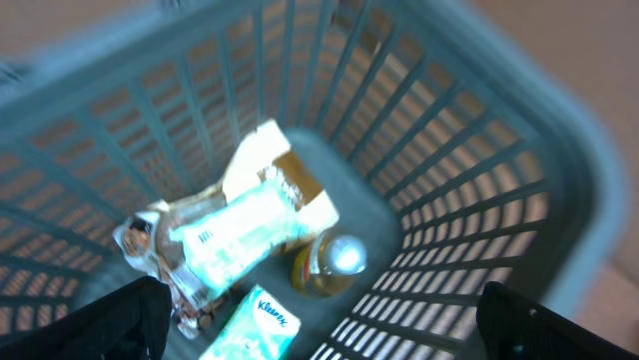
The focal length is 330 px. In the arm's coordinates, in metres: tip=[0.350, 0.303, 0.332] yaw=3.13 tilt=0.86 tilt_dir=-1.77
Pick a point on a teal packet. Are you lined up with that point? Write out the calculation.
Teal packet: at (261, 330)
Going straight down, the gripper lands at: (269, 305)
Error right in the image: about -0.005 m
Error up in the image: about -0.019 m
Image right, in the arm's axes = (cos(yaw), sin(yaw)) = (cos(3.13), sin(3.13)) = (-1.000, 0.012)
Image up, in the arm's axes = (-sin(yaw), cos(yaw)) = (-0.012, -1.000)
Move = error right * image right + error up * image up = -0.005 * (-1.000, 0.012) + (-0.019) * (-0.012, -1.000) = (0.005, 0.019) m
Goal = tip + move = (0.350, 0.303) + (0.005, 0.019) = (0.355, 0.322) m
Length of the move = sqrt(0.005^2 + 0.019^2) = 0.01965 m
Lined up (within 0.02 m)? 0.01965 < 0.02, so yes
